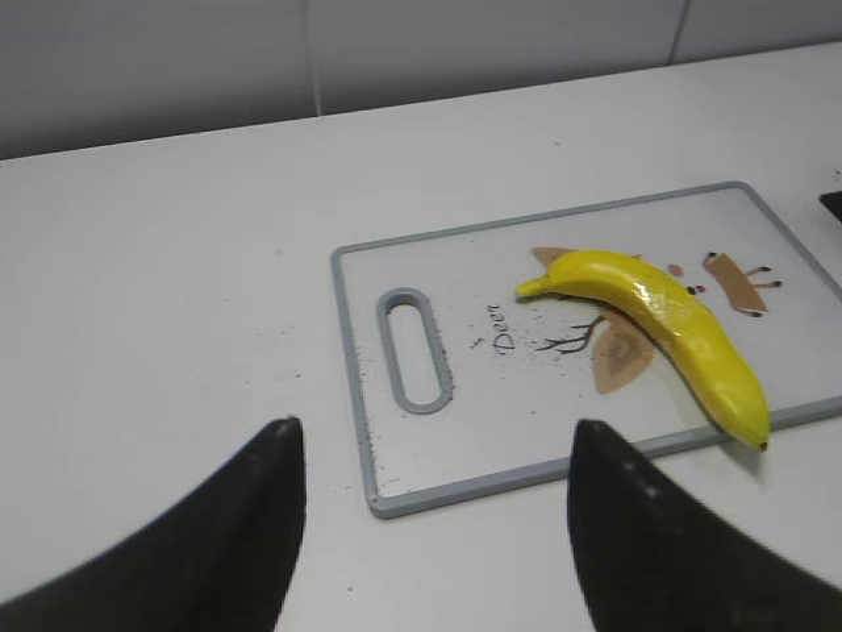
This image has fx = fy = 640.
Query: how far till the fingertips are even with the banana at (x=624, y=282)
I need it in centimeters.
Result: 32.0
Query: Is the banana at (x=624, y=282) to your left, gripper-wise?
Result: no
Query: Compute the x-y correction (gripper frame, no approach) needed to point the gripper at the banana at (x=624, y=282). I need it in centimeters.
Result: right by 13.3 / down by 7.5
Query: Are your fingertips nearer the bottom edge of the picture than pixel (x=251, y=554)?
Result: no
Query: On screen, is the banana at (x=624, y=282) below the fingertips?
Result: no
